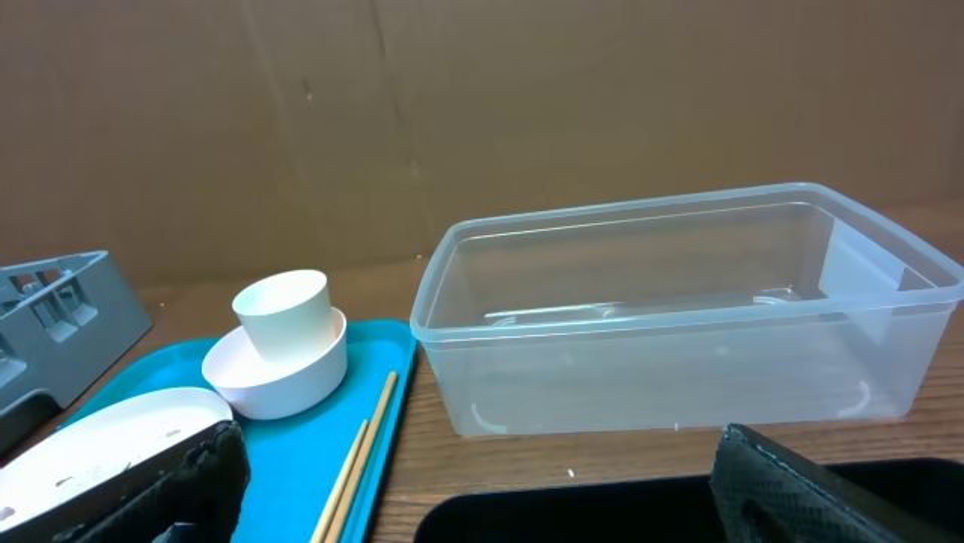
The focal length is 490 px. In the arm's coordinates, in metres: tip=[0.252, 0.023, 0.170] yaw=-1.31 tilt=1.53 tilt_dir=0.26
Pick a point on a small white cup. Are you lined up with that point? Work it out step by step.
Small white cup: pixel (288, 315)
Going straight down, the gripper lands: below the image
Error right in the image ≈ -0.165 m
Error up in the image ≈ 0.249 m
Image right, in the arm's axes = (cos(yaw), sin(yaw)) = (cos(-1.31), sin(-1.31)) = (0.258, -0.966)
Image up, in the arm's axes = (-sin(yaw), cos(yaw)) = (0.966, 0.258)
Move = error right · image right + error up · image up = -0.165 · (0.258, -0.966) + 0.249 · (0.966, 0.258) = (0.198, 0.224) m
New position = tip + move = (0.252, 0.023) + (0.198, 0.224) = (0.450, 0.247) m
Distance to move = √(0.198² + 0.224²) = 0.299 m
Lined up (within 0.02 m)? 0.299 ≥ 0.02, so no
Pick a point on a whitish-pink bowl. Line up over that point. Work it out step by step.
Whitish-pink bowl: pixel (279, 382)
Going straight down, the gripper lands: below the image
Error right in the image ≈ -0.173 m
Error up in the image ≈ 0.216 m
Image right, in the arm's axes = (cos(yaw), sin(yaw)) = (cos(-1.31), sin(-1.31)) = (0.258, -0.966)
Image up, in the arm's axes = (-sin(yaw), cos(yaw)) = (0.966, 0.258)
Move = error right · image right + error up · image up = -0.173 · (0.258, -0.966) + 0.216 · (0.966, 0.258) = (0.164, 0.223) m
New position = tip + move = (0.252, 0.023) + (0.164, 0.223) = (0.416, 0.246) m
Distance to move = √(0.164² + 0.223²) = 0.277 m
Lined up already (within 0.02 m)? 0.277 ≥ 0.02, so no
